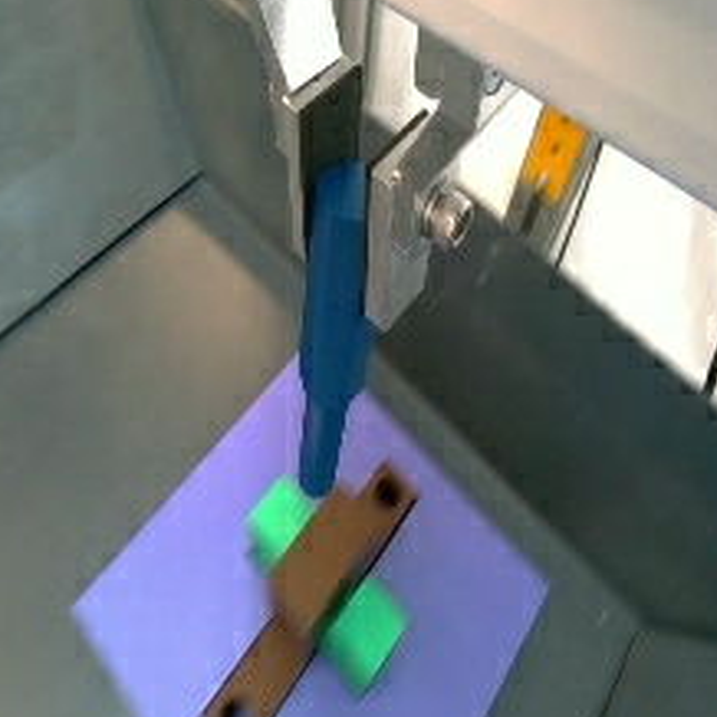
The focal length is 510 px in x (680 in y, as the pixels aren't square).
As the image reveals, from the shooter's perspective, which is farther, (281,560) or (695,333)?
(695,333)

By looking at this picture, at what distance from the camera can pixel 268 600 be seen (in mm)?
338

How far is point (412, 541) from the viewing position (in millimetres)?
368

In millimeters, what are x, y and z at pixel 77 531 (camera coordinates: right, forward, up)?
(-225, 394, -104)

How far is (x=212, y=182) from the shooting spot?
565 millimetres

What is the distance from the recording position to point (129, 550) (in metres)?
0.341

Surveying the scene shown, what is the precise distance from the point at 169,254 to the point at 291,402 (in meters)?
0.212

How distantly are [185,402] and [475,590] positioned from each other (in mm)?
269

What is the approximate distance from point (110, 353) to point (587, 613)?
0.444 m

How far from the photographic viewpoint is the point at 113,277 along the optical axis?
501 mm

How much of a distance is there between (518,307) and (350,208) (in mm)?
284

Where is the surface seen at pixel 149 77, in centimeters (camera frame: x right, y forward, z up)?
(-22.2, 53.5, 22.5)

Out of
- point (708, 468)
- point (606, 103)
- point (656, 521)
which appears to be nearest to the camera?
point (606, 103)

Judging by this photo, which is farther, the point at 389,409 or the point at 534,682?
the point at 389,409

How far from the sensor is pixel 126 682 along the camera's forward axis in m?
0.308

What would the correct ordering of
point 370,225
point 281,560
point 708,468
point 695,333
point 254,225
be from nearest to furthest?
point 370,225, point 281,560, point 708,468, point 695,333, point 254,225

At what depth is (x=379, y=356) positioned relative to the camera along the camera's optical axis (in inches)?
19.48

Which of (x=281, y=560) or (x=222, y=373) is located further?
(x=222, y=373)

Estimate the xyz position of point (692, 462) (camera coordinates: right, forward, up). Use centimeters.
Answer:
(22.3, 35.3, -5.2)

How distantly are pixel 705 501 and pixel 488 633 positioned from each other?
0.527ft

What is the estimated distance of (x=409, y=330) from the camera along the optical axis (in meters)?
0.464

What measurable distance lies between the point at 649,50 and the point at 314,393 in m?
0.134

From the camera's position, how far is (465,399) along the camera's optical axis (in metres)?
0.451
